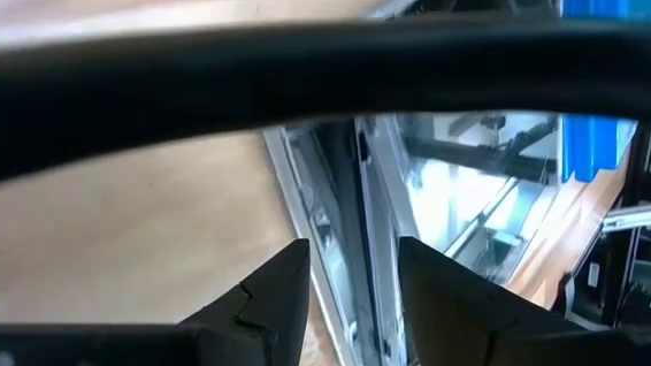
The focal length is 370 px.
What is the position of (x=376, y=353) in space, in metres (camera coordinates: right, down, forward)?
(0.022, 0.075, 0.161)

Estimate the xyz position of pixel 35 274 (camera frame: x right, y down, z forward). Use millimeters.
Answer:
(-59, 19, 74)

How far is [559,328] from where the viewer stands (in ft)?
0.188

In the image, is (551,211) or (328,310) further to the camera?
(551,211)

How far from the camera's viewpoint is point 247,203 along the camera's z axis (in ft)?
0.349

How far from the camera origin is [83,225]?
0.079 meters

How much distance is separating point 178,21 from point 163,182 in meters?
0.037

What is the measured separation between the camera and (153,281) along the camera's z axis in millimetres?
91

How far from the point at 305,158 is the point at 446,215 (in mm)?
94

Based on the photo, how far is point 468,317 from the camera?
6.5 centimetres

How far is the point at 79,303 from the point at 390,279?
112 mm

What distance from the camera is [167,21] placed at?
0.084m

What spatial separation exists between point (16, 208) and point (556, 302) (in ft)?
1.486

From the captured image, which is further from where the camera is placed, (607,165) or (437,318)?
(607,165)

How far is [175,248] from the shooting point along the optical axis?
9.4 cm

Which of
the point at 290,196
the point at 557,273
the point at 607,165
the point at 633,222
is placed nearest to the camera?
the point at 290,196

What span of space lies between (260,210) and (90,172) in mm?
45

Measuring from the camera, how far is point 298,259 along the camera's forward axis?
88 mm

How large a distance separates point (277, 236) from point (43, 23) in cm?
7.6

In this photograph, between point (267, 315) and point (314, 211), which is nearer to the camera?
point (267, 315)

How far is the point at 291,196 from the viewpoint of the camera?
0.116m

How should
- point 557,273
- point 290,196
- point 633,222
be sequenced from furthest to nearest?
point 633,222, point 557,273, point 290,196

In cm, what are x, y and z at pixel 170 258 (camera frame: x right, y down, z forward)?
(-3.9, 1.9, 9.3)
